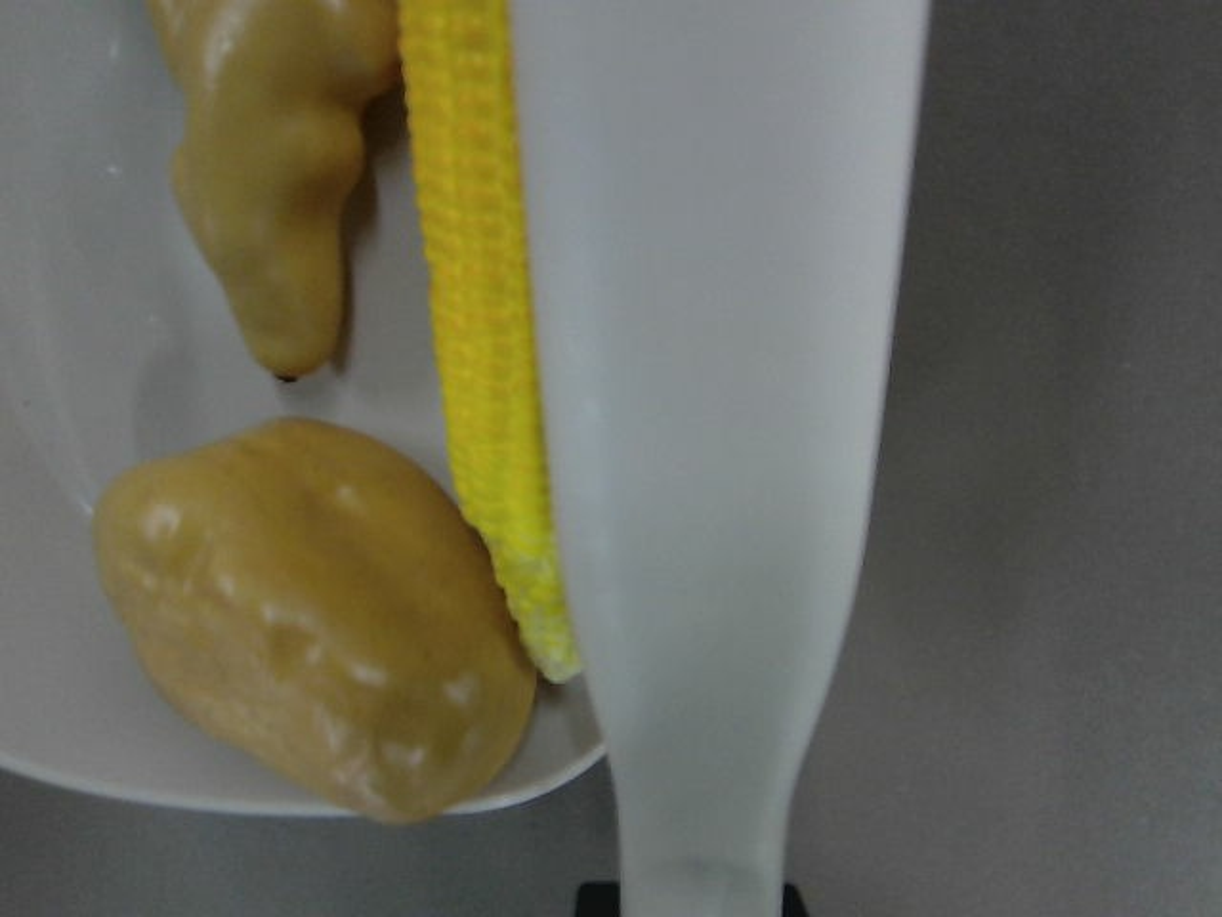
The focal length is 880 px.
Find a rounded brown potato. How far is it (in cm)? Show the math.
Pixel: (302, 591)
Opposite edges: (229, 438), (419, 817)
Apparent size = sqrt((419 - 229)^2 + (817 - 438)^2) = 424 px
Real size ≈ 7.9 cm
Distance from the camera = focal length * real size / apparent size = 880 * 7.9 / 424 = 16.4 cm
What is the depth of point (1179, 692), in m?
0.171
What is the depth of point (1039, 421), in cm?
16.1
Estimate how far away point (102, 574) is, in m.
0.165
